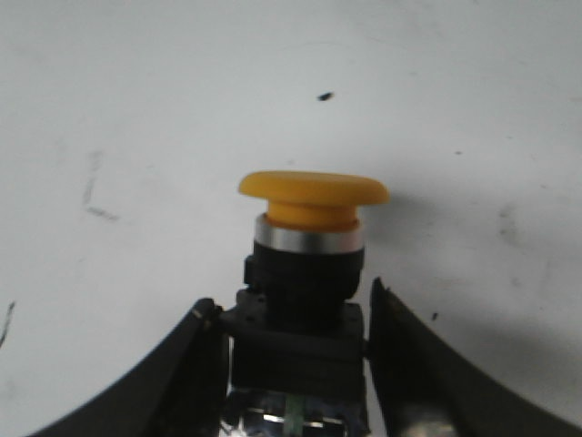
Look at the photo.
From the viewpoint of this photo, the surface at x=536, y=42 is 7.0 inches away.
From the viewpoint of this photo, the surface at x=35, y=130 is 9.0 inches away.
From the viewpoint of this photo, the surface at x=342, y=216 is 4.2 inches away.
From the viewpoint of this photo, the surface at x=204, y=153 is 8.2 inches away.
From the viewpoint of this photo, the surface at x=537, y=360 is 7.0 inches away.
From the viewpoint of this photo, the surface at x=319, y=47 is 7.8 inches away.
